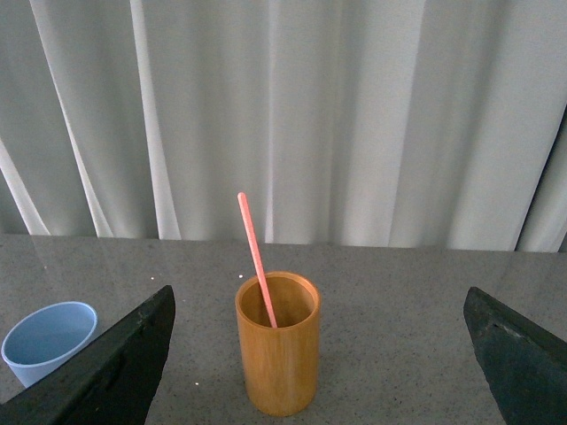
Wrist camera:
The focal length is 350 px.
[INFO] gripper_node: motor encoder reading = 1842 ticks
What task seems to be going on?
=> Putting a stick into a cup, or taking it out
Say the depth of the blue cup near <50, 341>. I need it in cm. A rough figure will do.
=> About 37 cm
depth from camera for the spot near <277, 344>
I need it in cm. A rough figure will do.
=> About 31 cm
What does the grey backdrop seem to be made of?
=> It seems to be made of hanging fabric, like a curtain.
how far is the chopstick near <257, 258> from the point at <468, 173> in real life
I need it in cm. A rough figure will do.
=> About 41 cm
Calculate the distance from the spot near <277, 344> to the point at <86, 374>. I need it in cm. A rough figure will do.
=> About 26 cm
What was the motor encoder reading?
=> The motor encoder reading was 1842 ticks.
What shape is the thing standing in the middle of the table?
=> A tall, open-topped cylinder
